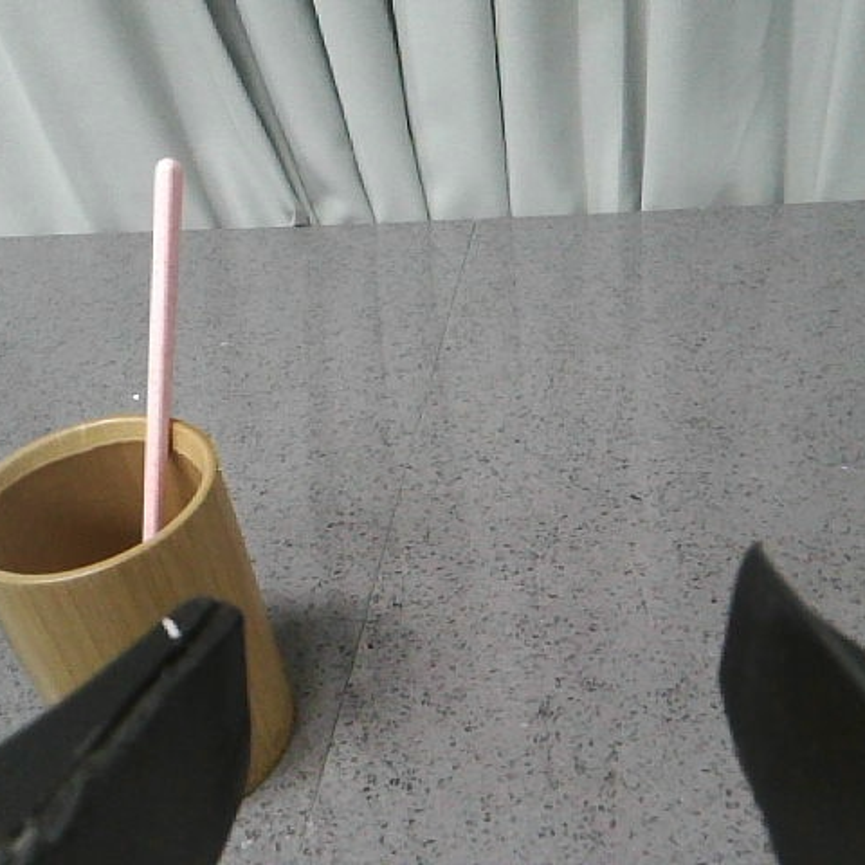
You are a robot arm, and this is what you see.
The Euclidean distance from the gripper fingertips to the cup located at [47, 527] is 25cm.
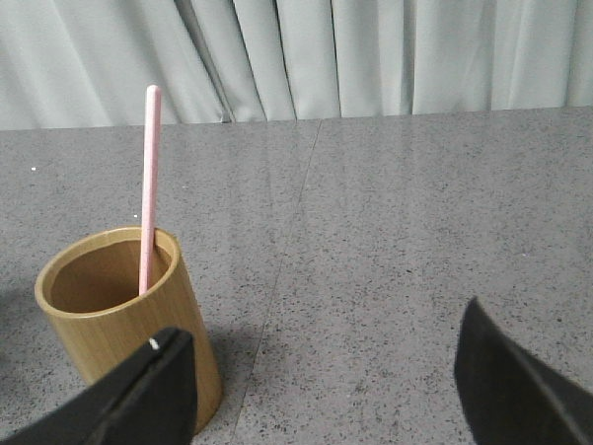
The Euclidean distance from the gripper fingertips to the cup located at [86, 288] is 25cm.
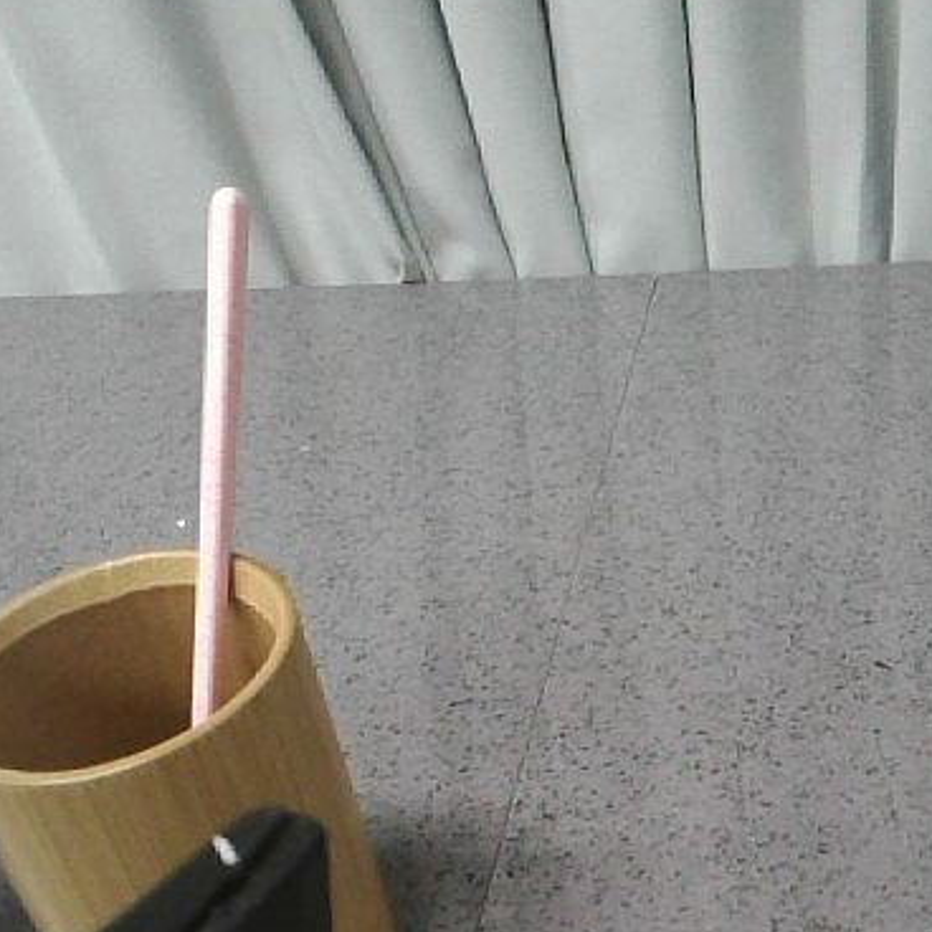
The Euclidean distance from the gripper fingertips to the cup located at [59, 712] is 25cm.
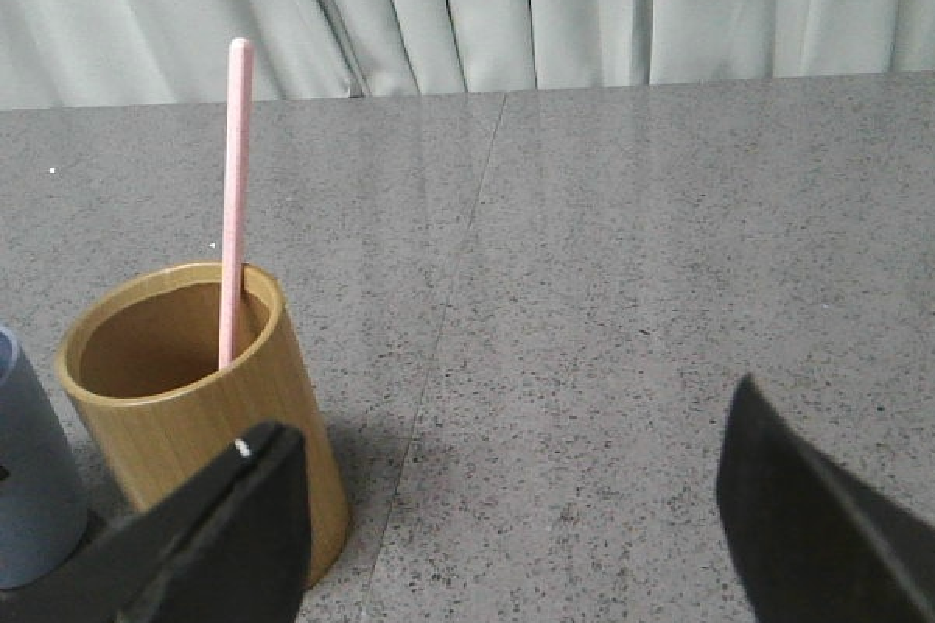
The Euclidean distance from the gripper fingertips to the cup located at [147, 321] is 25cm.
